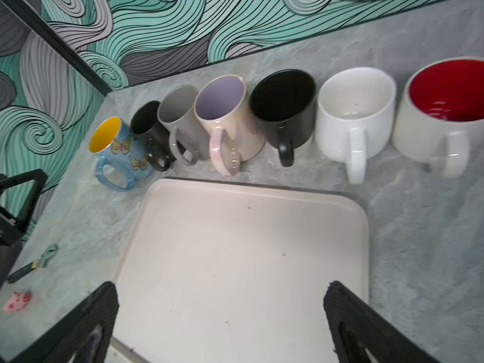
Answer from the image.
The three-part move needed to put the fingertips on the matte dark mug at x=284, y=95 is 10.2 centimetres right, 4.5 centimetres up and 28.0 centimetres forward.
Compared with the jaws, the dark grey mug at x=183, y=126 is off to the left.
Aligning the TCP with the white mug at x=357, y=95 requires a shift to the right.
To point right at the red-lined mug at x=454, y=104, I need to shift 28.5 centimetres right and 4.6 centimetres up.
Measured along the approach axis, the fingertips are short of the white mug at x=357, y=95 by 24.4 centimetres.
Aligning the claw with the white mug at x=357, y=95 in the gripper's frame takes 19.1 centimetres right and 5.0 centimetres up.
